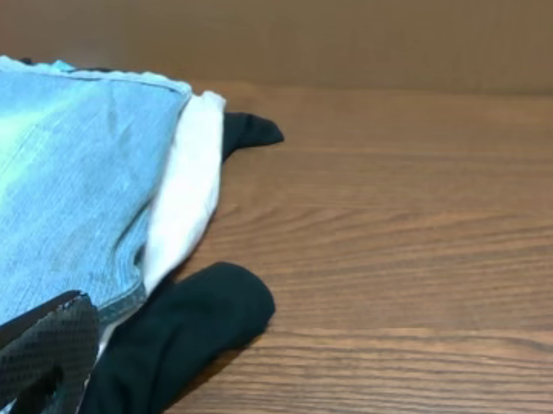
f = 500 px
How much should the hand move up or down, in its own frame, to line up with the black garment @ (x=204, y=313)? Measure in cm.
down: 13.1 cm
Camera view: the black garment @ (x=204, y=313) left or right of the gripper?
left
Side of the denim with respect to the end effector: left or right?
left
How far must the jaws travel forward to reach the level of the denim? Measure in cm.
22.4 cm
